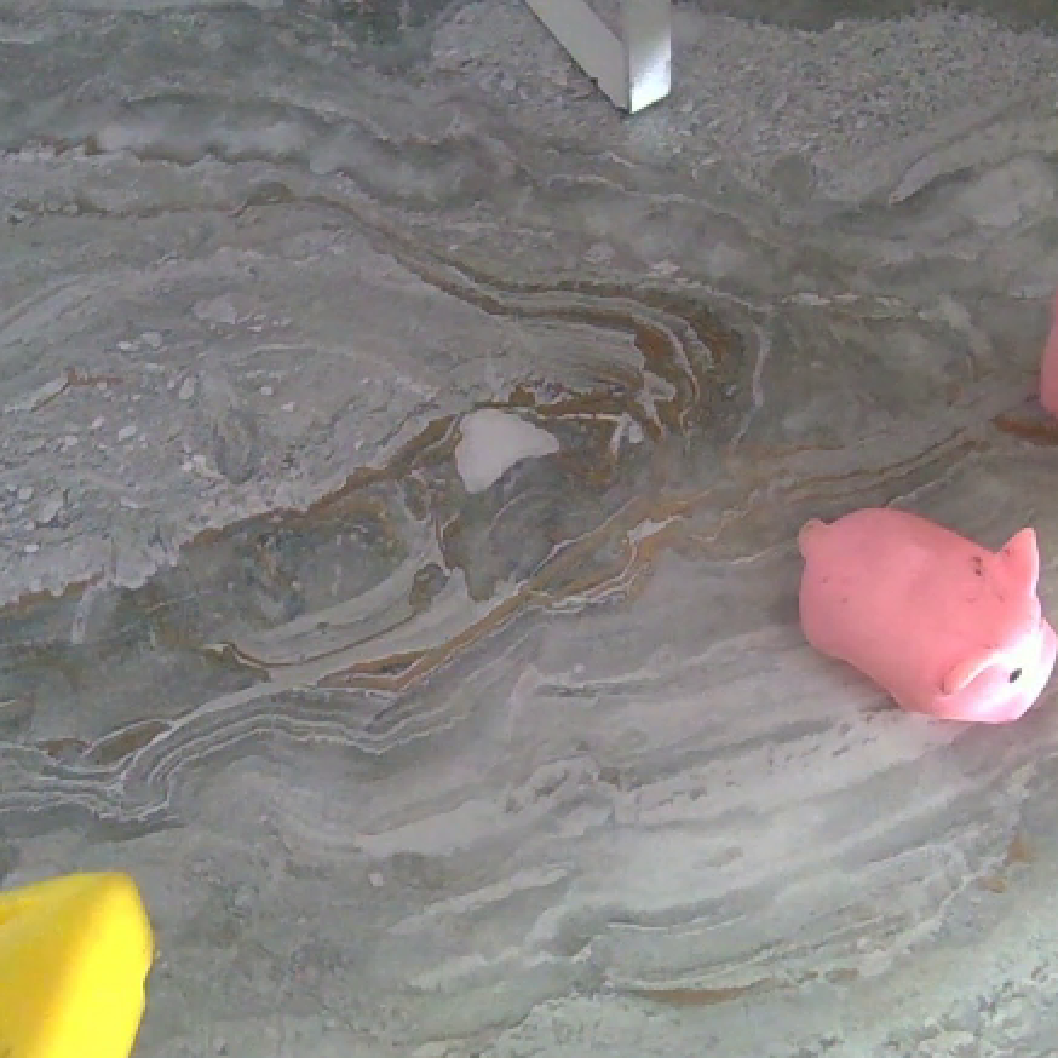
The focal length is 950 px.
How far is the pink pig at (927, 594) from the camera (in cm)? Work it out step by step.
Physical size ~ 3.3 cm
Endpoints: (911, 711), (937, 527)
Apparent size = sqrt((937 - 911)**2 + (711 - 527)**2) = 186 px
Depth = focal length * physical size / apparent size = 950 * 3.3 / 186 = 16.9 cm
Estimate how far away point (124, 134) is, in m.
0.239
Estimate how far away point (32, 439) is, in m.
0.209
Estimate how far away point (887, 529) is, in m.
0.167
